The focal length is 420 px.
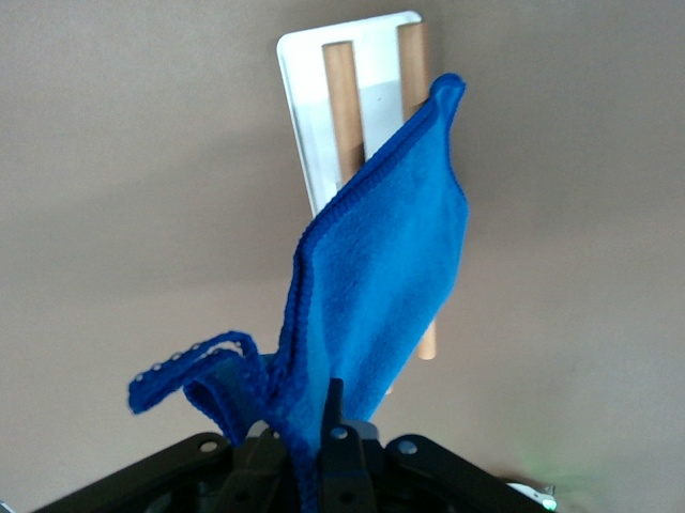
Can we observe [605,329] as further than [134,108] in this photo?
Yes

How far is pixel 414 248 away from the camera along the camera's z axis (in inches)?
8.54

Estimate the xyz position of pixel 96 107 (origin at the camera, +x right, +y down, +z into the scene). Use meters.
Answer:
(-0.190, -0.118, 0.314)

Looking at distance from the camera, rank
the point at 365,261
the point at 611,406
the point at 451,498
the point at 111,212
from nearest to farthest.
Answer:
the point at 451,498 < the point at 365,261 < the point at 111,212 < the point at 611,406

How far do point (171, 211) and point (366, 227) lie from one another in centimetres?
24.3

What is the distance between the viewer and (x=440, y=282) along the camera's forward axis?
0.246 m

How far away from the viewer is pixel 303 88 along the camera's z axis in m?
0.314

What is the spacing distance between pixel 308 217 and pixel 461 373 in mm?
273

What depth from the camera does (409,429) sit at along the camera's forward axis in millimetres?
540

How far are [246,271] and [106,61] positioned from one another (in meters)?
0.201

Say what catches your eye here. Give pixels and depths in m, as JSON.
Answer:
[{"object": "towel", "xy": [380, 288], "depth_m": 0.196}]

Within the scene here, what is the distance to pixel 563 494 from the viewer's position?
0.656 m

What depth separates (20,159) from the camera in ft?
1.075

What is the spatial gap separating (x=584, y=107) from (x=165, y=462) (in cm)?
39.2

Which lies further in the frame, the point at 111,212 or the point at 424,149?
the point at 111,212

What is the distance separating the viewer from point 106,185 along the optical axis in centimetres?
34.5

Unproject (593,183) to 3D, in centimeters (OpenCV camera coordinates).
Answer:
(23.1, -7.3, 38.3)

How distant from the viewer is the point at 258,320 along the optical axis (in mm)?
429
